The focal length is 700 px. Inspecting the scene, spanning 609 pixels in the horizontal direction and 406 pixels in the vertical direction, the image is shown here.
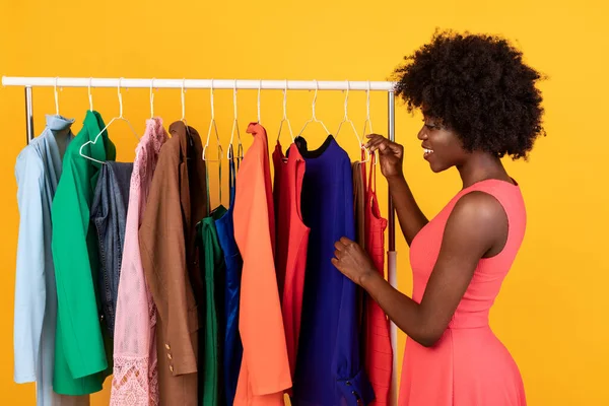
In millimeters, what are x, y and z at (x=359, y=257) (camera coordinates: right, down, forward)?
(170, 167, 2154)

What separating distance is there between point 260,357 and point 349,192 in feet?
1.91

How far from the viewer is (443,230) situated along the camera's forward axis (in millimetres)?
1997

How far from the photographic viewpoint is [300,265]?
2182 millimetres

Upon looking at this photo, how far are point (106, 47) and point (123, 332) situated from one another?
1893 millimetres

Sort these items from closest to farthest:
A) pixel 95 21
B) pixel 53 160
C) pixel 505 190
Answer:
pixel 505 190 → pixel 53 160 → pixel 95 21

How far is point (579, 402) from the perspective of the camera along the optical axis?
373cm

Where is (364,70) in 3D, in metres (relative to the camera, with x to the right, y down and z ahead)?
(0.32, -0.69, 3.67)

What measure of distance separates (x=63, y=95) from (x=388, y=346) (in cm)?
221

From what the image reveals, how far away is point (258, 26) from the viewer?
361 cm

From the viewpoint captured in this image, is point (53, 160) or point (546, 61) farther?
point (546, 61)

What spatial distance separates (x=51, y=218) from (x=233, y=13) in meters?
1.76

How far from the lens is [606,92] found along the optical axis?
3605 millimetres

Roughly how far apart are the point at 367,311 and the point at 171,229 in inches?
28.3

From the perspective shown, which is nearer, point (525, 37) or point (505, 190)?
point (505, 190)

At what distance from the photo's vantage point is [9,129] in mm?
3570

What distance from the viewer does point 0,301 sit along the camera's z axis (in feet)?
12.0

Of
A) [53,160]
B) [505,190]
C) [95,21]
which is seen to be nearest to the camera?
[505,190]

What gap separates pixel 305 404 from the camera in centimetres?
231

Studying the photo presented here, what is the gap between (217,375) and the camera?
2234mm

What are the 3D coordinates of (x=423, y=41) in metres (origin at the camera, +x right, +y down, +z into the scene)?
(0.62, -0.85, 3.66)

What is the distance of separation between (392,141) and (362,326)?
65cm
